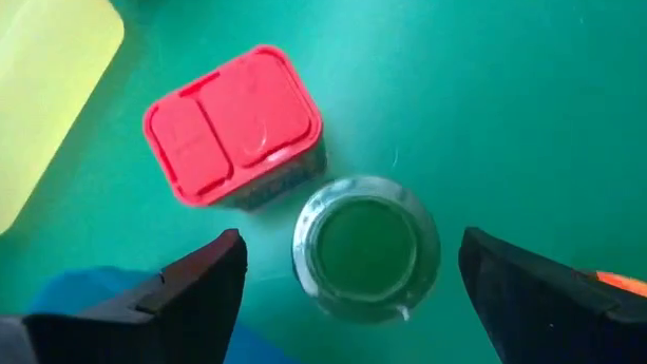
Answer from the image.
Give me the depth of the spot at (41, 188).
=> About 0.222 metres.
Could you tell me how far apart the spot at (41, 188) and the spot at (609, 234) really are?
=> About 0.362 metres.
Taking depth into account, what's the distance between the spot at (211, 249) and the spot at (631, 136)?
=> About 0.262 metres.
